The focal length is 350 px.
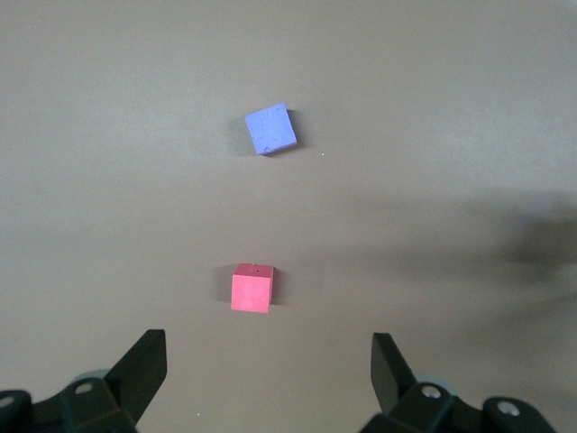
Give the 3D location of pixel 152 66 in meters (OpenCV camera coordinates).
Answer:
(-0.219, -0.244, 0.549)

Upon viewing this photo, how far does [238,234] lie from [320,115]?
0.24 m

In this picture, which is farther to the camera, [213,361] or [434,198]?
[213,361]

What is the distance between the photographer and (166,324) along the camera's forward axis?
623 mm

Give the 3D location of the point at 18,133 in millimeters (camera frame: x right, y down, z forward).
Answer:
(-449, -144, 570)

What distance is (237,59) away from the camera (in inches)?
21.44

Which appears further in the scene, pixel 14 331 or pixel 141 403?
pixel 14 331

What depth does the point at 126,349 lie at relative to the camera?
2.080 ft

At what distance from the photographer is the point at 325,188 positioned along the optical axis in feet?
1.89

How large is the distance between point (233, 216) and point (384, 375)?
1.576 ft

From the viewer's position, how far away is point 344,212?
583mm

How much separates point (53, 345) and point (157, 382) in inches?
25.38

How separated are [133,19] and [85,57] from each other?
0.324ft

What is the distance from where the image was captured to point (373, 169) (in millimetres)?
570

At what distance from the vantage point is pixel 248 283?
1.787ft

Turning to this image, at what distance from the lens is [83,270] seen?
60.9 cm

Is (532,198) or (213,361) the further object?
(213,361)

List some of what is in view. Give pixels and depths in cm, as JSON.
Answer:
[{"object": "red-pink cube", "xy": [252, 290], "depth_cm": 54.6}, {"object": "brown counter", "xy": [451, 135], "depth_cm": 55.8}, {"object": "purple-blue cube", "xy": [270, 130], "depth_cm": 50.6}]
